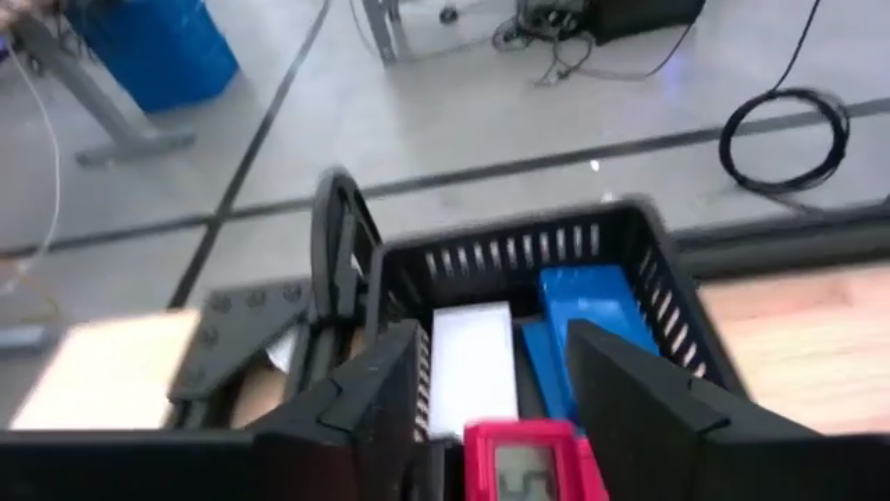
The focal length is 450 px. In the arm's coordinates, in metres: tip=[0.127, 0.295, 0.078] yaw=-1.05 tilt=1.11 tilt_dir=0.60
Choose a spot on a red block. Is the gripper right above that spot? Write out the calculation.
Red block: at (479, 446)
Going straight down, the gripper lands at: (504, 413)
Error right in the picture ≈ -0.009 m
Error up in the picture ≈ -0.009 m
Picture right, in the arm's axes = (cos(yaw), sin(yaw)) = (cos(-1.05), sin(-1.05)) = (0.498, -0.867)
Picture up, in the arm's axes = (-sin(yaw), cos(yaw)) = (0.867, 0.498)
Move = error right × picture right + error up × picture up = -0.009 × (0.498, -0.867) + (-0.009) × (0.867, 0.498) = (-0.012, 0.003) m
Goal = tip + move = (0.127, 0.295) + (-0.012, 0.003) = (0.115, 0.298) m
Length of the move = √((-0.012)² + 0.003²) = 0.012 m
Lined up (within 0.02 m)? 0.012 < 0.02, so yes
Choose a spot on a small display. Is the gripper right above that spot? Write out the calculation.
Small display: at (518, 459)
Going straight down, the gripper lands at: (504, 413)
Error right in the picture ≈ 0.002 m
Error up in the picture ≈ -0.012 m
Picture right, in the arm's axes = (cos(yaw), sin(yaw)) = (cos(-1.05), sin(-1.05)) = (0.498, -0.867)
Picture up, in the arm's axes = (-sin(yaw), cos(yaw)) = (0.867, 0.498)
Move = error right × picture right + error up × picture up = 0.002 × (0.498, -0.867) + (-0.012) × (0.867, 0.498) = (-0.009, -0.008) m
Goal = tip + move = (0.127, 0.295) + (-0.009, -0.008) = (0.118, 0.287) m
Length of the move = √((-0.009)² + (-0.008)²) = 0.012 m
Lined up (within 0.02 m)? 0.012 < 0.02, so yes
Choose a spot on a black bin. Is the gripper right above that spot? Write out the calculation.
Black bin: at (654, 265)
Going straight down, the gripper lands at: (504, 413)
Error right in the picture ≈ 0.059 m
Error up in the picture ≈ 0.048 m
Picture right, in the arm's axes = (cos(yaw), sin(yaw)) = (cos(-1.05), sin(-1.05)) = (0.498, -0.867)
Picture up, in the arm's axes = (-sin(yaw), cos(yaw)) = (0.867, 0.498)
Move = error right × picture right + error up × picture up = 0.059 × (0.498, -0.867) + 0.048 × (0.867, 0.498) = (0.071, -0.027) m
Goal = tip + move = (0.127, 0.295) + (0.071, -0.027) = (0.198, 0.268) m
Length of the move = √(0.071² + (-0.027)²) = 0.076 m
Lined up (within 0.02 m)? 0.076 ≥ 0.02, so no
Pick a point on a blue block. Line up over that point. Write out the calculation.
Blue block: at (591, 301)
Going straight down, the gripper lands at: (504, 413)
Error right in the picture ≈ 0.036 m
Error up in the picture ≈ 0.045 m
Picture right, in the arm's axes = (cos(yaw), sin(yaw)) = (cos(-1.05), sin(-1.05)) = (0.498, -0.867)
Picture up, in the arm's axes = (-sin(yaw), cos(yaw)) = (0.867, 0.498)
Move = error right × picture right + error up × picture up = 0.036 × (0.498, -0.867) + 0.045 × (0.867, 0.498) = (0.057, -0.009) m
Goal = tip + move = (0.127, 0.295) + (0.057, -0.009) = (0.184, 0.286) m
Length of the move = √(0.057² + (-0.009)²) = 0.058 m
Lined up to begin with (within 0.02 m)? 0.058 ≥ 0.02, so no
